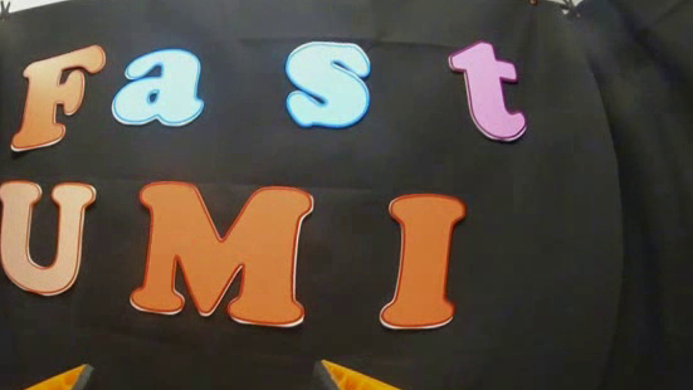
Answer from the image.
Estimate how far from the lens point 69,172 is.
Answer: 81.6 cm
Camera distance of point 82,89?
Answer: 86.9 cm
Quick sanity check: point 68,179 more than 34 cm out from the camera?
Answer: yes
